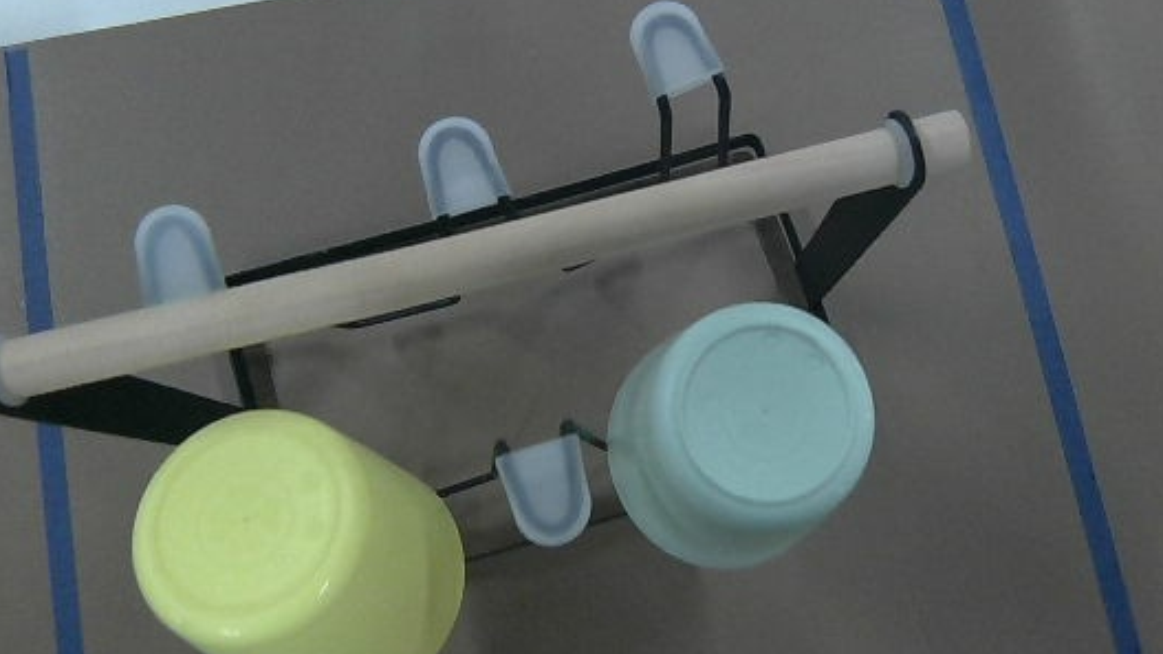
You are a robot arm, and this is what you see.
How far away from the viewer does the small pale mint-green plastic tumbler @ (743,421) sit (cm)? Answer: 25.7 cm
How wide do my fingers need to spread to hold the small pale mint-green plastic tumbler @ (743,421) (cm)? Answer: 6.0 cm
